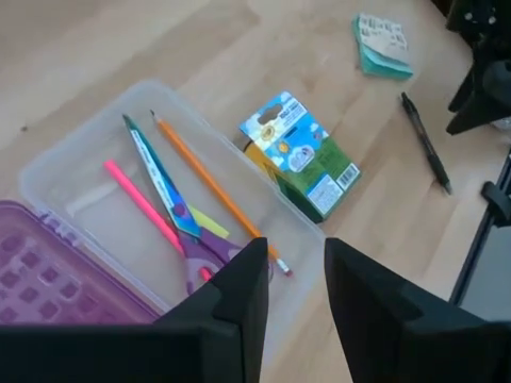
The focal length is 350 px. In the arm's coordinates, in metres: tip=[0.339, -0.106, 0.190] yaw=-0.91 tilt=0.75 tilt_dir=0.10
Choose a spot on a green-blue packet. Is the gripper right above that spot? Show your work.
Green-blue packet: at (301, 150)
Where the gripper would land: (174, 275)
Offset right in the picture ≈ 0.104 m
Offset up in the picture ≈ 0.116 m
Picture right, in the arm's axes = (cos(yaw), sin(yaw)) = (cos(-0.91), sin(-0.91)) = (0.614, -0.790)
Picture up, in the arm's axes = (-sin(yaw), cos(yaw)) = (0.790, 0.614)
Move = offset right * picture right + offset up * picture up = 0.104 * (0.614, -0.790) + 0.116 * (0.790, 0.614) = (0.155, -0.011) m
Target = tip + move = (0.339, -0.106) + (0.155, -0.011) = (0.494, -0.117) m
Length of the move = sqrt(0.155^2 + (-0.011)^2) = 0.155 m
Lined up (within 0.02 m)? 0.155 >= 0.02, so no
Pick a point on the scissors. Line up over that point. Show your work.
Scissors: at (180, 217)
Where the gripper would land: (174, 275)
Offset right in the picture ≈ -0.002 m
Offset up in the picture ≈ 0.045 m
Picture right, in the arm's axes = (cos(yaw), sin(yaw)) = (cos(-0.91), sin(-0.91)) = (0.614, -0.790)
Picture up, in the arm's axes = (-sin(yaw), cos(yaw)) = (0.790, 0.614)
Move = offset right * picture right + offset up * picture up = -0.002 * (0.614, -0.790) + 0.045 * (0.790, 0.614) = (0.034, 0.029) m
Target = tip + move = (0.339, -0.106) + (0.034, 0.029) = (0.373, -0.077) m
Length of the move = sqrt(0.034^2 + 0.029^2) = 0.045 m
Lined up before the move (within 0.02 m)? 0.045 >= 0.02, so no
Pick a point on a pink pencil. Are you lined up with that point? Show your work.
Pink pencil: at (142, 202)
Where the gripper would land: (174, 275)
Offset right in the picture ≈ -0.030 m
Offset up in the picture ≈ 0.056 m
Picture right, in the arm's axes = (cos(yaw), sin(yaw)) = (cos(-0.91), sin(-0.91)) = (0.614, -0.790)
Picture up, in the arm's axes = (-sin(yaw), cos(yaw)) = (0.790, 0.614)
Move = offset right * picture right + offset up * picture up = -0.030 * (0.614, -0.790) + 0.056 * (0.790, 0.614) = (0.026, 0.058) m
Target = tip + move = (0.339, -0.106) + (0.026, 0.058) = (0.365, -0.048) m
Length of the move = sqrt(0.026^2 + 0.058^2) = 0.064 m
Lined up (within 0.02 m)? 0.064 >= 0.02, so no
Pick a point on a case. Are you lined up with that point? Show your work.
Case: at (95, 181)
Where the gripper would land: (174, 275)
Offset right in the picture ≈ -0.066 m
Offset up in the picture ≈ 0.072 m
Picture right, in the arm's axes = (cos(yaw), sin(yaw)) = (cos(-0.91), sin(-0.91)) = (0.614, -0.790)
Picture up, in the arm's axes = (-sin(yaw), cos(yaw)) = (0.790, 0.614)
Move = offset right * picture right + offset up * picture up = -0.066 * (0.614, -0.790) + 0.072 * (0.790, 0.614) = (0.016, 0.096) m
Target = tip + move = (0.339, -0.106) + (0.016, 0.096) = (0.355, -0.010) m
Length of the move = sqrt(0.016^2 + 0.096^2) = 0.097 m
Lined up (within 0.02 m)? 0.097 >= 0.02, so no
